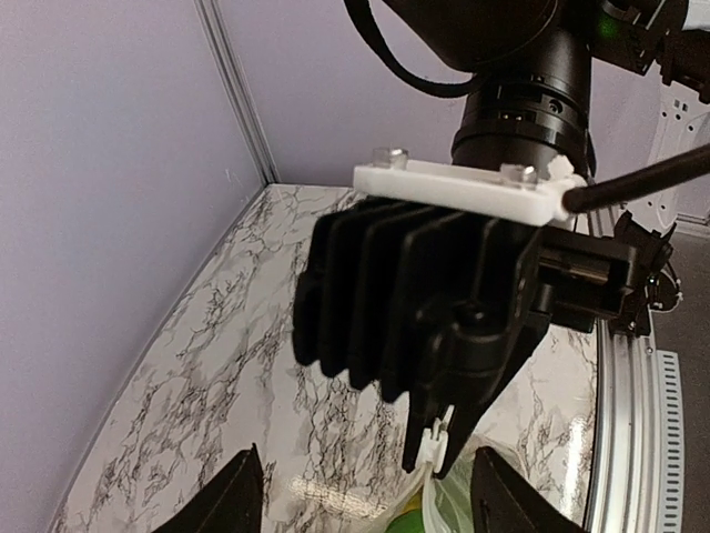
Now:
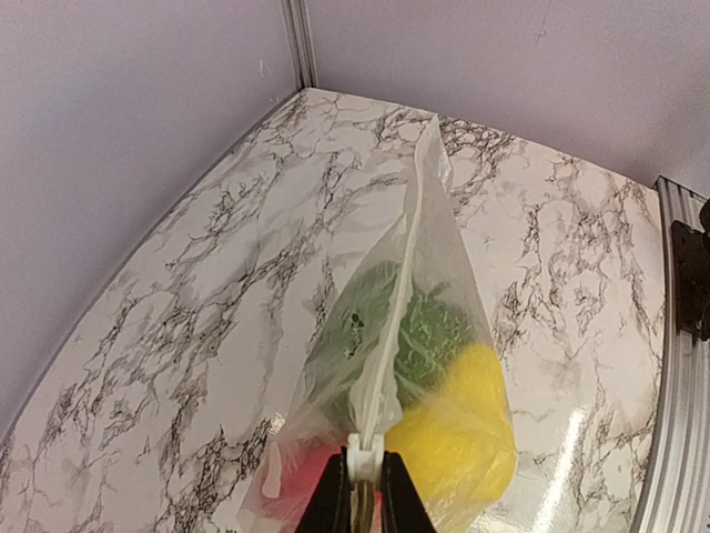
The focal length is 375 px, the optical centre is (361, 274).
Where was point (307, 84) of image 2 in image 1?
[271, 181]
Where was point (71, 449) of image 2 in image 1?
[119, 509]
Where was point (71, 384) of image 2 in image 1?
[112, 459]
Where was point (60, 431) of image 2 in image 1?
[107, 497]
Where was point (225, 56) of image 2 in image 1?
[196, 173]
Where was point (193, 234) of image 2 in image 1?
[195, 328]
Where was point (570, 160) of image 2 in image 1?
hidden
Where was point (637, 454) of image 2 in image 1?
[580, 448]
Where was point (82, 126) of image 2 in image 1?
[92, 252]
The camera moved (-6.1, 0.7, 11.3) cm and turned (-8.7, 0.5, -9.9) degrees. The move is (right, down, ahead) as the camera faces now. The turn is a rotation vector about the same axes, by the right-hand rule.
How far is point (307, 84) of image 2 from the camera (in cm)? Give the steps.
Same point in image 1: (271, 181)
Lens distortion: too large to triangulate
Depth: about 72.5 cm
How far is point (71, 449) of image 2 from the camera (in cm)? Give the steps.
Same point in image 1: (119, 509)
Lens distortion: too large to triangulate
Depth: about 32.0 cm
